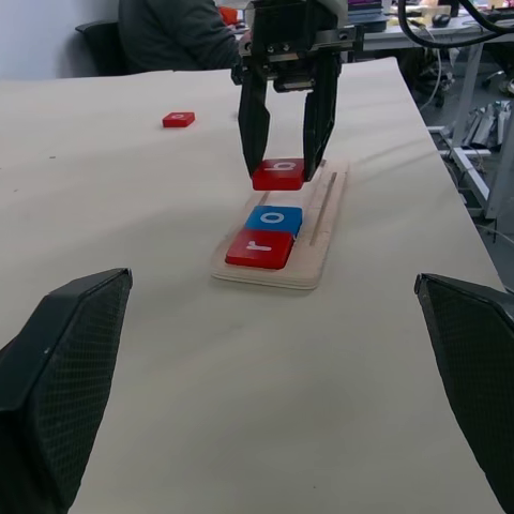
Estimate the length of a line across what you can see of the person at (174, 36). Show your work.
Actual size ≈ 26.1 cm
Edge pixels: (120, 36), (235, 36)
Size in pixels = 235 − 120 = 115 px
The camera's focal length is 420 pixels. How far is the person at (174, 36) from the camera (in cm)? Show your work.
Distance = focal length × actual size / size in pixels = 420 × 26.1 / 115 = 95.3 cm
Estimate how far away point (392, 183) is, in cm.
32.7
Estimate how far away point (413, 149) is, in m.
0.39
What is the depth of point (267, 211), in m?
0.28
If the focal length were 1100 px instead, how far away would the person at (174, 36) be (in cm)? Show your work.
Distance = focal length × actual size / size in pixels = 1100 × 26.1 / 115 = 249.7 cm
